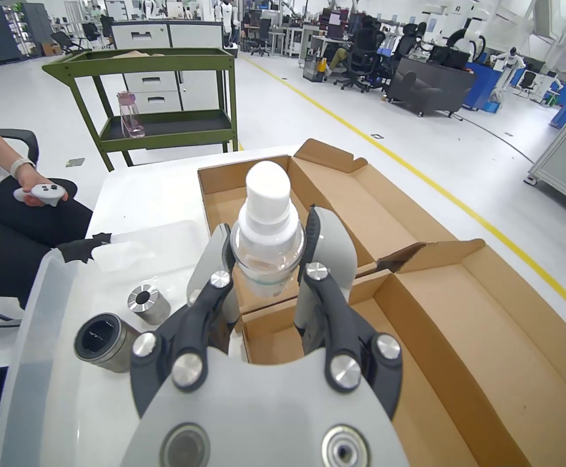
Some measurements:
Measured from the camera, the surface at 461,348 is 220 millimeters away.
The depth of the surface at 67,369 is 245 millimeters.
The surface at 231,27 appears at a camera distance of 4314 millimeters.
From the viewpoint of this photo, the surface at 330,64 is 3605 millimeters away.
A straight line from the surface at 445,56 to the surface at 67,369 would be 3867 millimeters long.
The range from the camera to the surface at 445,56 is 2357 millimeters.
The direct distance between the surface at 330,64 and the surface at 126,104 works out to 3842 millimeters.
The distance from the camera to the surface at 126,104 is 973 millimeters.
